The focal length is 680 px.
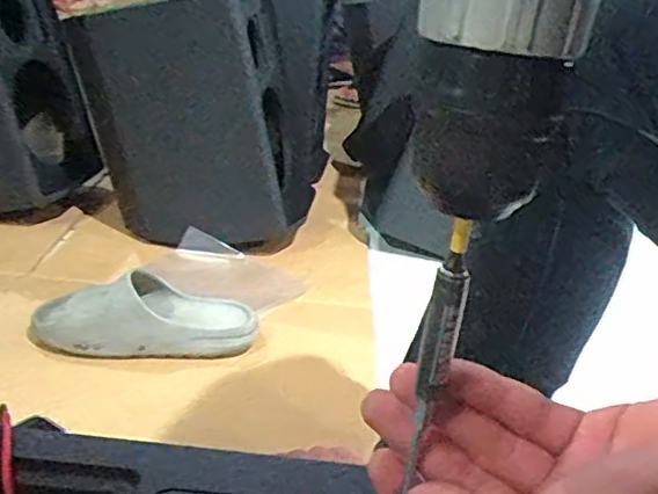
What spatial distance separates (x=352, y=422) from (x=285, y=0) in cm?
82.2

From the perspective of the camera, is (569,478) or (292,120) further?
(292,120)

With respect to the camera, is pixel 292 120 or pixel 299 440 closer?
pixel 299 440

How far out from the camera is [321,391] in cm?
83.4

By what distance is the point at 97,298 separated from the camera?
85.0 cm

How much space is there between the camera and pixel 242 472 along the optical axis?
0.925 ft

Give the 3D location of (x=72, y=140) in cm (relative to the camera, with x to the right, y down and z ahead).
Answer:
(-50.2, -20.7, 132.1)

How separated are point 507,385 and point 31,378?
2.317 ft

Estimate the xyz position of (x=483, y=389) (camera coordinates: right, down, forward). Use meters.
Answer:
(0.056, 0.051, 0.243)

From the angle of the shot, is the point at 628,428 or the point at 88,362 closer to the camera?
the point at 628,428

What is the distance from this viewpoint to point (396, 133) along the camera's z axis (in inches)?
64.19

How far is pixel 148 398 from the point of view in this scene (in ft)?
2.62

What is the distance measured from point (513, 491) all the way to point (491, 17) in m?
0.17

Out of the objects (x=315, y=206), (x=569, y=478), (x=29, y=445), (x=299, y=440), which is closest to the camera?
(x=569, y=478)

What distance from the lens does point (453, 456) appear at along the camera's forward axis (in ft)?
0.82

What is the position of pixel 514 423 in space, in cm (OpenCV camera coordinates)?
(6.7, 6.4, 24.5)

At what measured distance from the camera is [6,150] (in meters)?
1.23

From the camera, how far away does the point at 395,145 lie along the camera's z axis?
65.14 inches

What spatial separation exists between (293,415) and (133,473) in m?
0.54

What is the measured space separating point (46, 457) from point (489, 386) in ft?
0.60

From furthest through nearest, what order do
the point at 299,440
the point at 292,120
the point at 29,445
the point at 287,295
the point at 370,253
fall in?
the point at 292,120 > the point at 370,253 > the point at 287,295 > the point at 299,440 > the point at 29,445

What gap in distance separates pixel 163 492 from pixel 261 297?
0.73 metres

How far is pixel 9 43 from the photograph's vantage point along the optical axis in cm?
105.6
